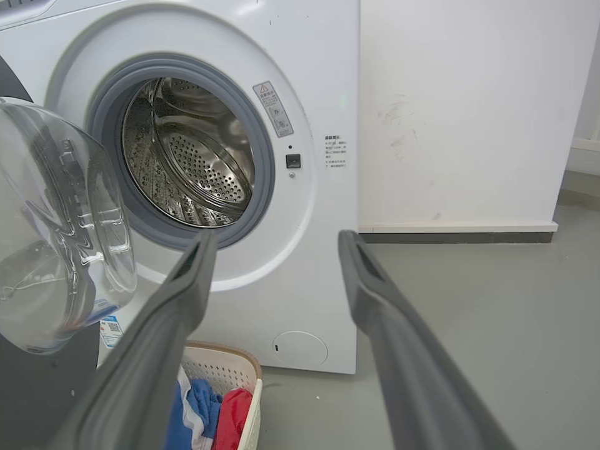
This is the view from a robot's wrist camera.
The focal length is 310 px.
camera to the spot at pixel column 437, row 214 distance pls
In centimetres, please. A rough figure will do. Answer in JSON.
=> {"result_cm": 110}
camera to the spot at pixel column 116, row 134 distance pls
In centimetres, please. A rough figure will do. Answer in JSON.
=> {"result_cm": 54}
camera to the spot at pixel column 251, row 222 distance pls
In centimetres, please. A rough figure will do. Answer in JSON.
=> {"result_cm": 53}
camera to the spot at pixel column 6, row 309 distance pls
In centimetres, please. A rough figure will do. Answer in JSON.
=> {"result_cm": 23}
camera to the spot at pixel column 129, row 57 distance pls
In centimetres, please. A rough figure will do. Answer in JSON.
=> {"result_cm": 43}
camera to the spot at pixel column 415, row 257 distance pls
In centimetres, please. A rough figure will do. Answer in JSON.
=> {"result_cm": 108}
